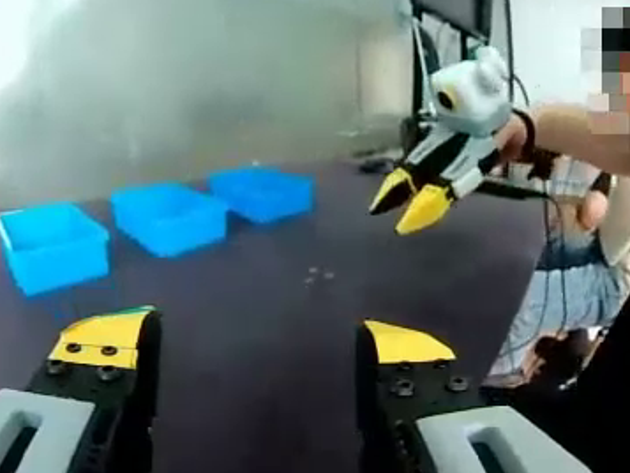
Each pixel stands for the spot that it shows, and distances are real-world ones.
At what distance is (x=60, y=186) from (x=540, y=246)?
833mm

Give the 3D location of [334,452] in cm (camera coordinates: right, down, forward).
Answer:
(1.6, 13.5, 20.5)

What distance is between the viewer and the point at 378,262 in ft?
1.511

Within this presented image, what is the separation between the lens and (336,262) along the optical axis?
461 mm

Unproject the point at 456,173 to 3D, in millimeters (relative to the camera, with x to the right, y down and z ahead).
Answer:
(137, -55, 340)

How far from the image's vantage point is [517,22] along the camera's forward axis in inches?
97.39

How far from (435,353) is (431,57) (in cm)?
107.9

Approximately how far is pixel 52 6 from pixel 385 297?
0.710 metres

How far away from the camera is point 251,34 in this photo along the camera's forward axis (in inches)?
32.16

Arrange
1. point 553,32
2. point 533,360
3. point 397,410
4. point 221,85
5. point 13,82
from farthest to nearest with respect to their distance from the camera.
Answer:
1. point 553,32
2. point 533,360
3. point 221,85
4. point 13,82
5. point 397,410

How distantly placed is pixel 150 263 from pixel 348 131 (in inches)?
37.33

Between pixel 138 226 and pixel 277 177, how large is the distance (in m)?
0.295

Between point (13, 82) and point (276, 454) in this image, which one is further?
point (13, 82)

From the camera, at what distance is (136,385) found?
0.078 metres

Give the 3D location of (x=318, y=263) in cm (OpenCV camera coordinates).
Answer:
(0.5, 3.3, 45.4)

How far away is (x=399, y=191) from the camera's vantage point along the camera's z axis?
387 millimetres

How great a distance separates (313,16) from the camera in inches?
37.56

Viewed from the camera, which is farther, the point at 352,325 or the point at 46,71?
the point at 46,71

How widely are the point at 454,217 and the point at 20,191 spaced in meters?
0.779

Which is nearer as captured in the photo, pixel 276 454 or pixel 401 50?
pixel 276 454

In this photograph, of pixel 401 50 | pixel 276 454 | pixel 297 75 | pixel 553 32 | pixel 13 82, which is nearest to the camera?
pixel 276 454

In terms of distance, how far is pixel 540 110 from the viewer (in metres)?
0.356

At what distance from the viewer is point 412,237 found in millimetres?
535
